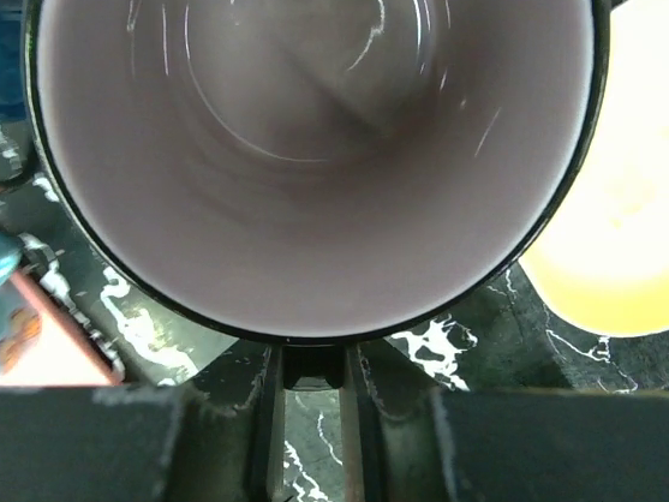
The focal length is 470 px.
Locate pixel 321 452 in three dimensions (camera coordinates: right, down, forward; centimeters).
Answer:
(-0.9, 13.5, 31.5)

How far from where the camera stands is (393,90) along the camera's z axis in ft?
0.429

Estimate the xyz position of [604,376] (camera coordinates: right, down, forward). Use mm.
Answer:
(158, 74, 279)

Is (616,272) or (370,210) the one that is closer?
(370,210)

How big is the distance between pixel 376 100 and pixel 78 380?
28.8cm

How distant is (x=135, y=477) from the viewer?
32mm

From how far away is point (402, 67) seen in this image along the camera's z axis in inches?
5.07

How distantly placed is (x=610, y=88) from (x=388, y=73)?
148 millimetres

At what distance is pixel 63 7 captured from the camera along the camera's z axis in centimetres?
7.7

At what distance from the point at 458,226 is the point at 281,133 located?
0.190 feet

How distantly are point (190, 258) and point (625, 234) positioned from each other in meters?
0.232

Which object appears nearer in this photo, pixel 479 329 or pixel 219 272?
pixel 219 272

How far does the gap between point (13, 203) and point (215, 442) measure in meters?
0.300

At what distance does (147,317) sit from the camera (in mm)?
294

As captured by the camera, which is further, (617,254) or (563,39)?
(617,254)

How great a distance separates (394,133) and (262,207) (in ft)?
0.140

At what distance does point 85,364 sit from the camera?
0.307 metres

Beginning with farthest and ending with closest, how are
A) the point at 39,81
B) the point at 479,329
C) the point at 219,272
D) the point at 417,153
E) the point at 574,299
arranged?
the point at 479,329, the point at 574,299, the point at 417,153, the point at 219,272, the point at 39,81

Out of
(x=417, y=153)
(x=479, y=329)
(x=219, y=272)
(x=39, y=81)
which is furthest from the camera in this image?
(x=479, y=329)

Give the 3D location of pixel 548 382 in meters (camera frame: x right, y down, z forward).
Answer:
(0.127, 0.078, 0.283)

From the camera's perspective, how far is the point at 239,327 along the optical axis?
93 millimetres

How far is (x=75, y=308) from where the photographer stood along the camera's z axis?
0.297 meters

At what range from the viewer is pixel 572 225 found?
247 millimetres
